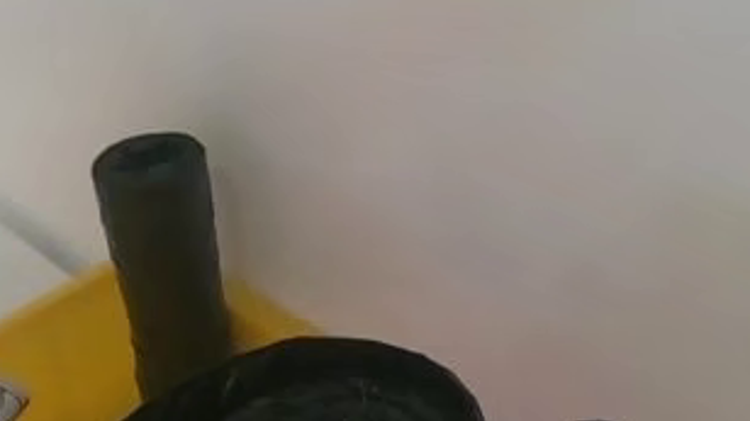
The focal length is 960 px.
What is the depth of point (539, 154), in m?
0.299
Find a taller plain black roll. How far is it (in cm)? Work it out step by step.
Pixel: (154, 181)
Edge pixels: (118, 272), (218, 251)
Size in pixels = √((218 − 118)² + (272 − 251)²) = 102 px
True size ≈ 4.2 cm
Depth = focal length × true size / size in pixels = 960 × 4.2 / 102 = 39.5 cm
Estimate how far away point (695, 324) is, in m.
0.284
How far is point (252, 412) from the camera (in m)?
0.139
